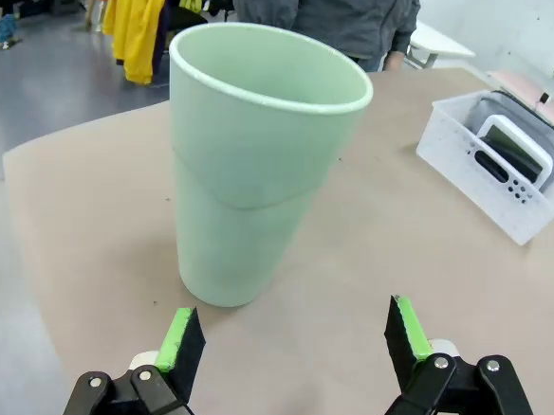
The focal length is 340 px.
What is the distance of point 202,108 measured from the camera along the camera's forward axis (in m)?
0.115

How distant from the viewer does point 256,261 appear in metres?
0.183

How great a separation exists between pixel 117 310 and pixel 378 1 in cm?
63.9

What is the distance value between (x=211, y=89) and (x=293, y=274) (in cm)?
18.0

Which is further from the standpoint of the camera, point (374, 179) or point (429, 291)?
point (374, 179)

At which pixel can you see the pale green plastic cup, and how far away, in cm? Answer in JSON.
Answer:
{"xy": [249, 164], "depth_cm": 12.7}

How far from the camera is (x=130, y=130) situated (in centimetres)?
33.5

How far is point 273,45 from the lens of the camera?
0.553 ft

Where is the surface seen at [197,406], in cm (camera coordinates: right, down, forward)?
(-4.6, 11.9, 17.7)

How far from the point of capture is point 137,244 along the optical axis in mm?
245

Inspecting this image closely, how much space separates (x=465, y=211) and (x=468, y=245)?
58mm

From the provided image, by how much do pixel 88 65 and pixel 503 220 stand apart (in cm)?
244.2

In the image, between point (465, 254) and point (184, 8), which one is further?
point (184, 8)

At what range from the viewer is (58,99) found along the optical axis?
163.9cm

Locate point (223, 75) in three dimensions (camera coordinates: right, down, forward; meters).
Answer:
(-0.028, -0.070, 0.172)

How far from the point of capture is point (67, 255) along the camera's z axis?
0.221 metres

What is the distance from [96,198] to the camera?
0.264m

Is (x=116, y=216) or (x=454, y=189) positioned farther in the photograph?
(x=454, y=189)
